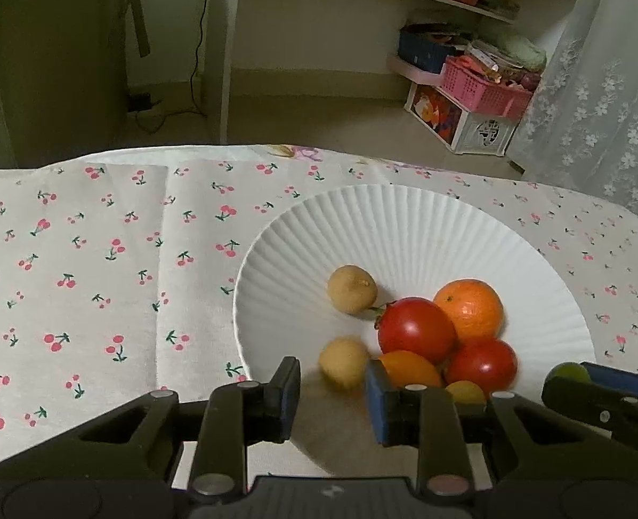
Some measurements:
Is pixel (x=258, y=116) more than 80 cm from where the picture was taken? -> Yep
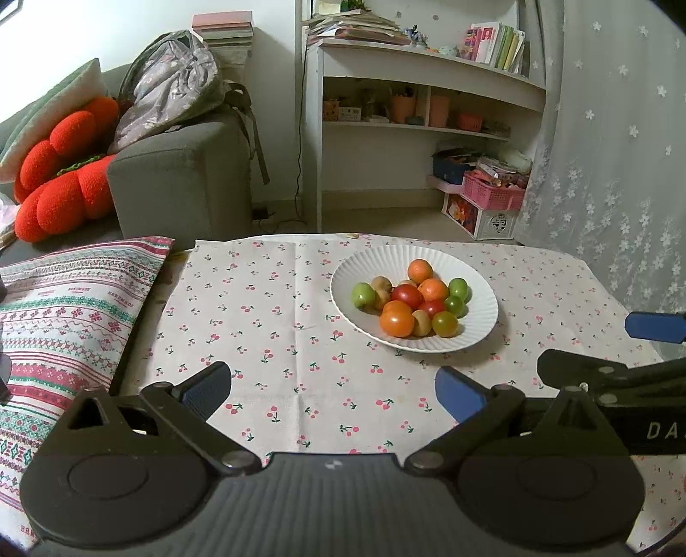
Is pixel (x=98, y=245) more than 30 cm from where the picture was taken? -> Yep
